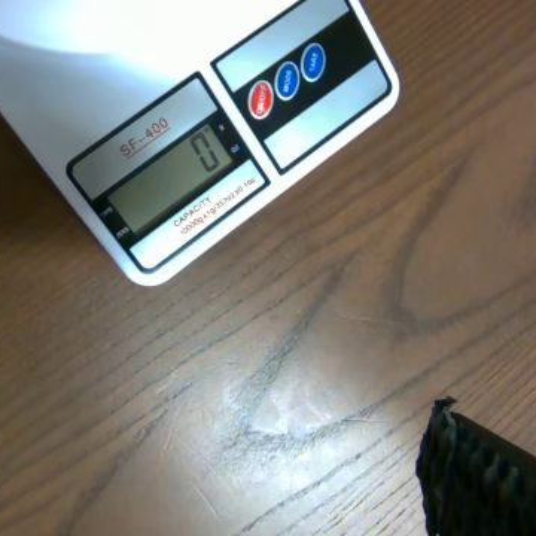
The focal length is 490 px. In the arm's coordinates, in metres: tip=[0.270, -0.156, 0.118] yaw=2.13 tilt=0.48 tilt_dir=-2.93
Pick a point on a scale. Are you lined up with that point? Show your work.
Scale: pixel (179, 103)
Going straight down, the gripper lands at: (156, 340)
Offset right in the image ~ 0.005 m
Offset up in the image ~ 0.099 m
Image right, in the arm's axes = (cos(yaw), sin(yaw)) = (cos(2.13), sin(2.13)) = (-0.531, 0.848)
Image up, in the arm's axes = (-sin(yaw), cos(yaw)) = (-0.848, -0.531)
Move = offset right * image right + offset up * image up = 0.005 * (-0.531, 0.848) + 0.099 * (-0.848, -0.531) = (-0.087, -0.048) m
Goal = tip + move = (0.270, -0.156) + (-0.087, -0.048) = (0.183, -0.204) m
Length of the move = sqrt((-0.087)**2 + (-0.048)**2) = 0.099 m
Lined up (within 0.02 m)? 0.099 >= 0.02, so no
